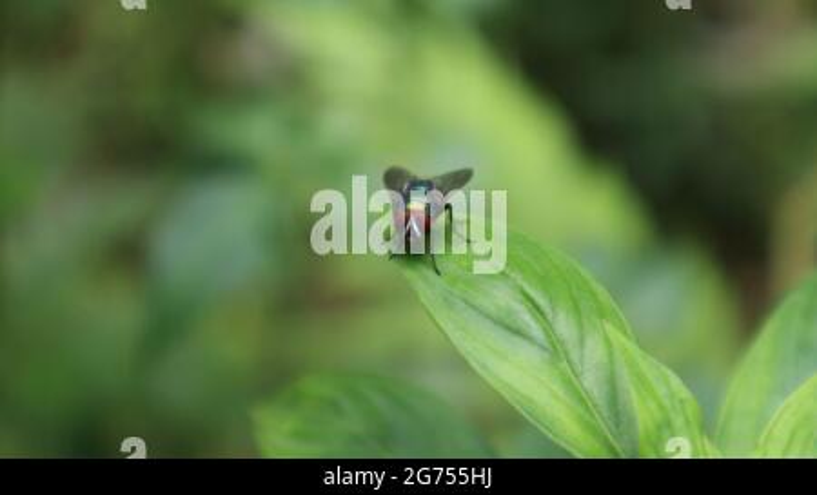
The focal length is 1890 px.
Question: How far from the camera would you say the fly is, in centimeters?
Answer: 17.6

Question: Quick one: depth of the green leaf at (560, 352), in centimeters?
Answer: 15.5

Question: Tell me the distance between the camera and the surface at (480, 258). [centimeters]
Answer: 16.1

Question: How far into the scene is the surface at (485, 314), counting from the camera, in centimeters?
Answer: 15.6

Question: Range to the surface at (436, 292), in centimeters?
Answer: 15.7

Question: Estimate how far from the lens the surface at (420, 425) is. [centimeters]
Answer: 16.7

Question: dist the surface at (480, 258) to the surface at (485, 314), in centimeters?
Answer: 0.6

